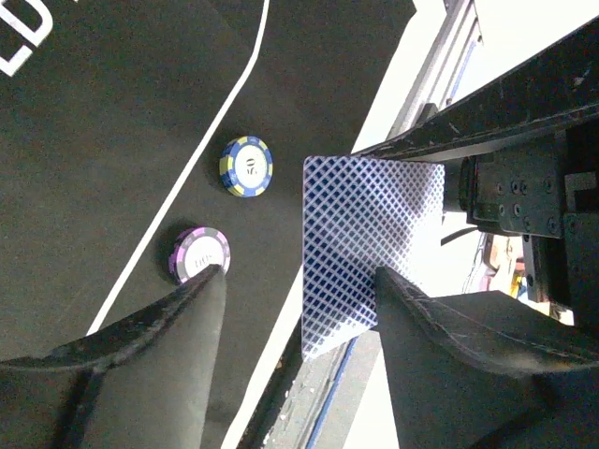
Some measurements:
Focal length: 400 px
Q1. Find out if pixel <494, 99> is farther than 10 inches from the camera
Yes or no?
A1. No.

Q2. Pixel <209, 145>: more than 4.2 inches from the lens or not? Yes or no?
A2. Yes.

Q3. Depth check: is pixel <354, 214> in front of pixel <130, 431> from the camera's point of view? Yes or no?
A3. No.

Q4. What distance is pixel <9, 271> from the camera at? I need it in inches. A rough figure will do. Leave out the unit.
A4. 7

